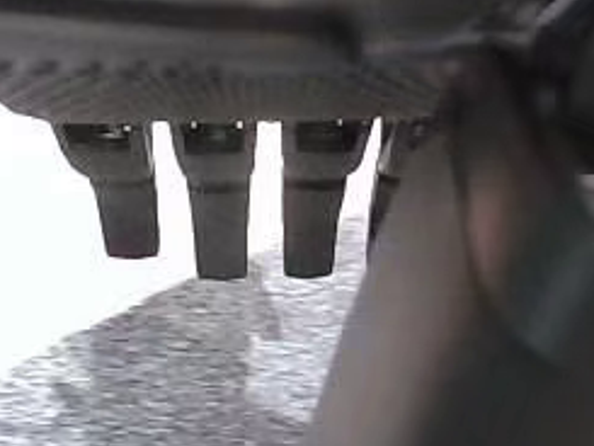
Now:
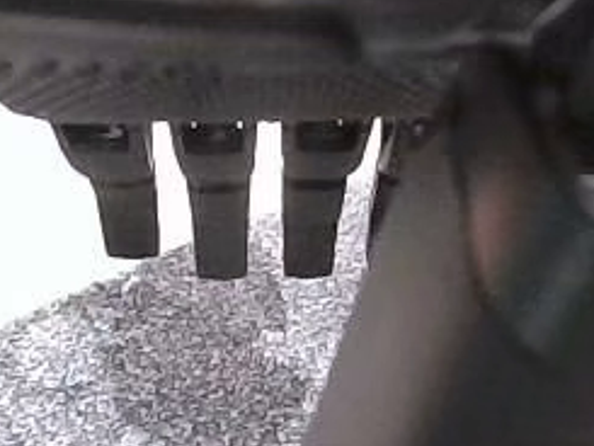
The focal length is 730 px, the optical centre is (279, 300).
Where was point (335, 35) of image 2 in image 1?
on the gripper
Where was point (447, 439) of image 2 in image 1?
on the gripper
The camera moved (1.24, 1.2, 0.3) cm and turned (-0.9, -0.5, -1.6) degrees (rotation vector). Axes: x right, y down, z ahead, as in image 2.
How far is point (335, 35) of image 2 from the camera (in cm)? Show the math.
Same point in image 1: it moves with the camera, so can't triangulate
Estimated depth ≈ 5.7 cm
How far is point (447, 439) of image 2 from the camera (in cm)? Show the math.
Same point in image 1: it moves with the camera, so can't triangulate
Estimated depth ≈ 4.7 cm
